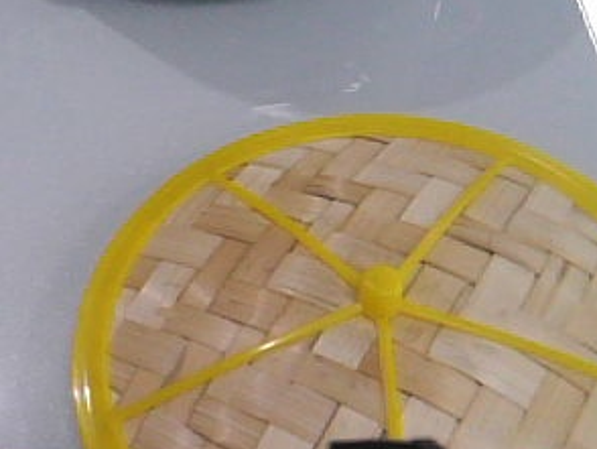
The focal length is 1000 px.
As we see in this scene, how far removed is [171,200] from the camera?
15.75 inches

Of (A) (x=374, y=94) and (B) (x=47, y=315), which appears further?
(A) (x=374, y=94)

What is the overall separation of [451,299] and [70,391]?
0.143 meters

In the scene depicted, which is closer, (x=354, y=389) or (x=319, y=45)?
(x=354, y=389)

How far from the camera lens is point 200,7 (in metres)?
0.505

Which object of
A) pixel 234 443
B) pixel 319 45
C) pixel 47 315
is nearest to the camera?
pixel 234 443

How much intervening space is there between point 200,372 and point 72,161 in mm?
144

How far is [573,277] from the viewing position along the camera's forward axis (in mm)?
369

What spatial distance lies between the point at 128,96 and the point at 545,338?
22.1 cm

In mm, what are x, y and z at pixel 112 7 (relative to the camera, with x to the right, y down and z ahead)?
(-94, -111, 505)

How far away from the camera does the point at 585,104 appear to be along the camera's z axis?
1.520ft

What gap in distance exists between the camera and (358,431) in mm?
322

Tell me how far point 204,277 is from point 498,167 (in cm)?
12.5

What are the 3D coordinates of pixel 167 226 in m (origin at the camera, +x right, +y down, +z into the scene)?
(-0.051, 0.001, 0.389)

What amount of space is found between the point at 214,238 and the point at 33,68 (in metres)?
0.159

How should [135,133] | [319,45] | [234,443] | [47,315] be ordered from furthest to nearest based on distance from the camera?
[319,45] > [135,133] > [47,315] > [234,443]

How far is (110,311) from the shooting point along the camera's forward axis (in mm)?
364

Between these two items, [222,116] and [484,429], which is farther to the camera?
[222,116]

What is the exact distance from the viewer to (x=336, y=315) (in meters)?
0.345

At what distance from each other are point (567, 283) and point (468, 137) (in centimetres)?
8.1

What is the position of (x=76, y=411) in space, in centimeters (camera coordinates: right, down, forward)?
(-7.7, 6.6, 34.2)

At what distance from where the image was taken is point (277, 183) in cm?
39.8

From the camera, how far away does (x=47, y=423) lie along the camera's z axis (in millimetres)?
359
